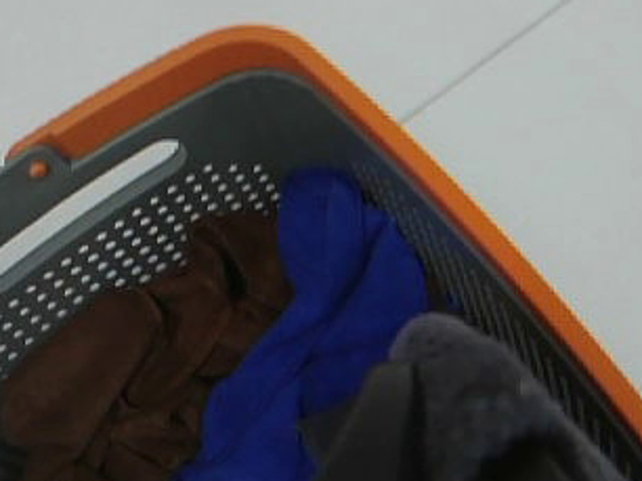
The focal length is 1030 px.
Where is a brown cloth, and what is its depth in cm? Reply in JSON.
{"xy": [105, 404], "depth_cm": 52.4}
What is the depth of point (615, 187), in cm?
60.9
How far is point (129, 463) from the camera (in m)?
0.518
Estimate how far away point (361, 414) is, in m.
0.101
